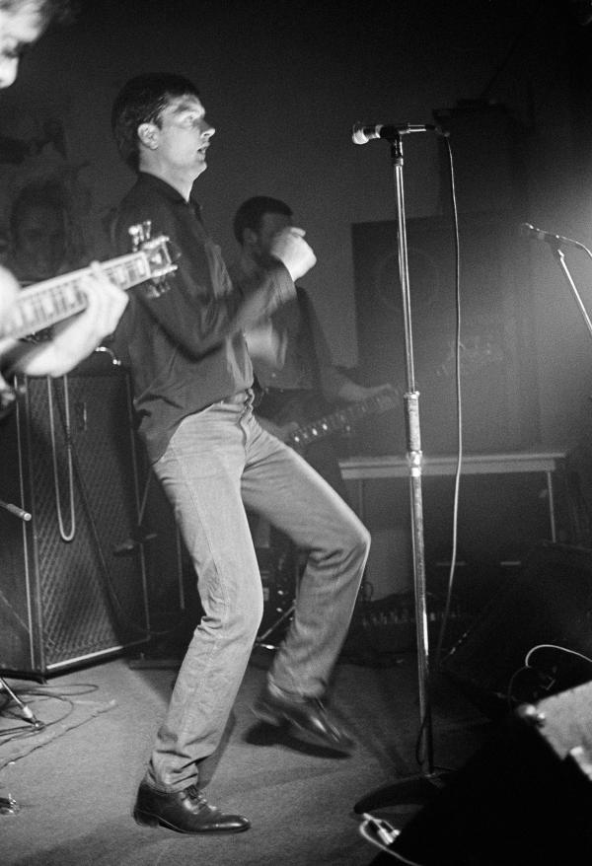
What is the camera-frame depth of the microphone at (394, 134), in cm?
230.9
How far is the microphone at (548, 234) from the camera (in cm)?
279.3
